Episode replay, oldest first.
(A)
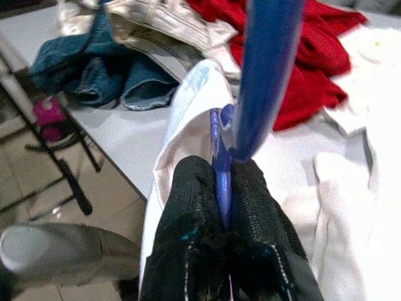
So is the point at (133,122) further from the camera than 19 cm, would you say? Yes.
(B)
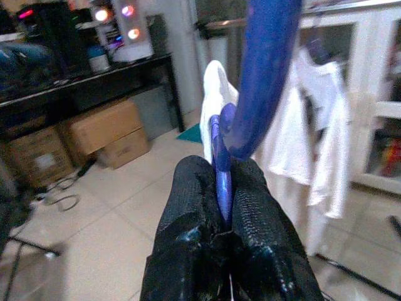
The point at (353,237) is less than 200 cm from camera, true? Yes.
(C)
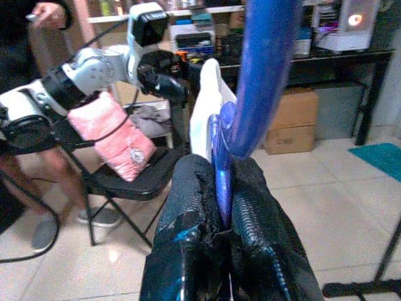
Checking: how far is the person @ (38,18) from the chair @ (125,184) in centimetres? 65.2 cm.
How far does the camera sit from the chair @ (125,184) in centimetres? 102.7 cm.
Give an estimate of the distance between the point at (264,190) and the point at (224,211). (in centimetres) 1.3 cm.
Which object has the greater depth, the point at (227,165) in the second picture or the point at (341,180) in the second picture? The point at (341,180) in the second picture.
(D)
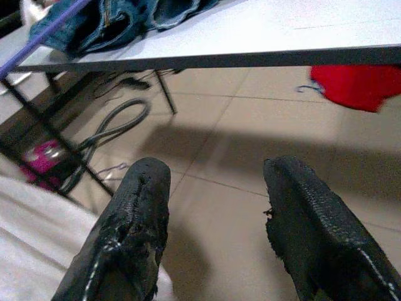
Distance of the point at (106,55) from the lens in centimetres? 42.6 cm.
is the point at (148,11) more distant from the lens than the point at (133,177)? Yes.
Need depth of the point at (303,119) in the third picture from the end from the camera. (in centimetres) 59.7 cm.
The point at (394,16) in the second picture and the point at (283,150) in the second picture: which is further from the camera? The point at (394,16) in the second picture.
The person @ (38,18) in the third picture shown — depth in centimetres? 84.7 cm.
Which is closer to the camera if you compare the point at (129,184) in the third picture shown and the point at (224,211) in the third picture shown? The point at (224,211) in the third picture shown.
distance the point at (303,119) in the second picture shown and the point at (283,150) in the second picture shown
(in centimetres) 8.7 cm.
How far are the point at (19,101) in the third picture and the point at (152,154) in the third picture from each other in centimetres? 79.3 cm.
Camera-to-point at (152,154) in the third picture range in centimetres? 114.9 cm.
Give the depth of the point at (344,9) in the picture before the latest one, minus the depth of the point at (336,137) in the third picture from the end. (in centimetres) 81.6 cm.
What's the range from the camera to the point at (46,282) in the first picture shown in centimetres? 38.6 cm.
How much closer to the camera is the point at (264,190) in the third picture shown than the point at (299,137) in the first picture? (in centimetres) 26.8 cm.
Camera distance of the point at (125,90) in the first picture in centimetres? 39.7 cm.
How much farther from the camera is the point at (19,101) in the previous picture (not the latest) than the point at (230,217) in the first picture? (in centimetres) 29.6 cm.
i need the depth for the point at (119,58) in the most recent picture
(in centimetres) 40.0 cm.
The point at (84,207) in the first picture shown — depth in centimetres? 106.7 cm.
